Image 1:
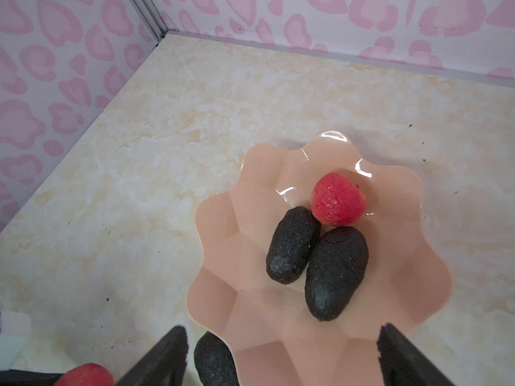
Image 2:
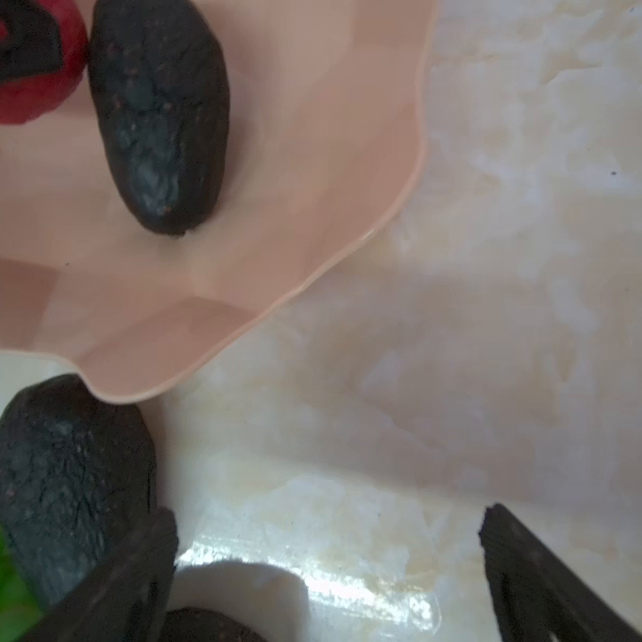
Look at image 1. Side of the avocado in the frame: right.
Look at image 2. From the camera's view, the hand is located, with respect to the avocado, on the right.
